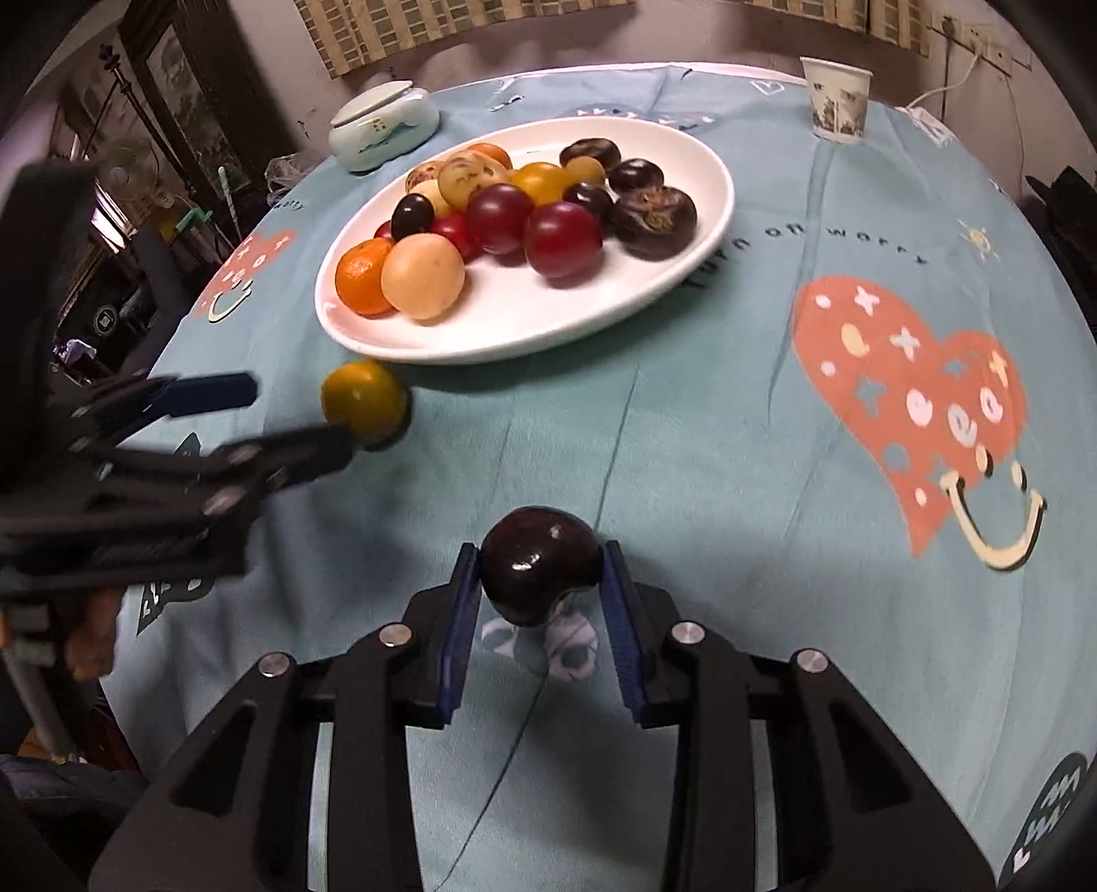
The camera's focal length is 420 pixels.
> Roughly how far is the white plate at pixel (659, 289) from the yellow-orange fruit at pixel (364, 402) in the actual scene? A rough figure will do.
129 millimeters
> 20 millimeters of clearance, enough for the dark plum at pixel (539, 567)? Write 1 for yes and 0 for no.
0
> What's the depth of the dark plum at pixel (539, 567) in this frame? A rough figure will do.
108 millimeters
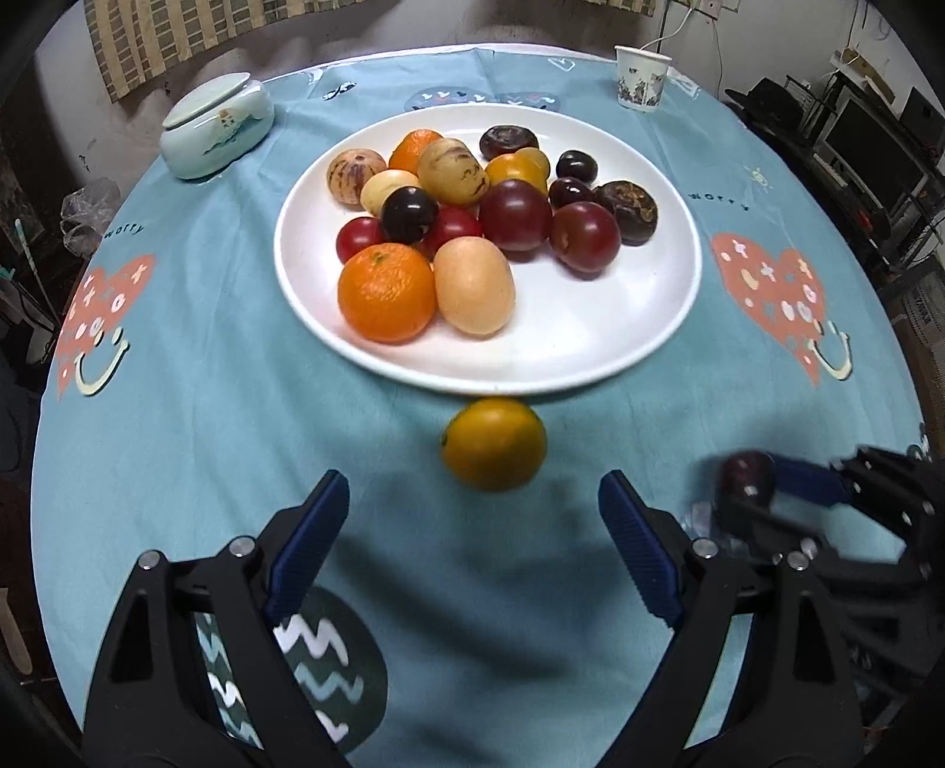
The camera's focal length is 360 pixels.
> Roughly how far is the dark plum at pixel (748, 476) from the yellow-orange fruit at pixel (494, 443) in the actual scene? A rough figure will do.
114 millimeters
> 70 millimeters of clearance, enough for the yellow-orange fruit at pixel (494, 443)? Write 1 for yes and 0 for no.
1
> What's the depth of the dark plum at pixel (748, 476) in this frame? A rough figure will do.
120 millimeters
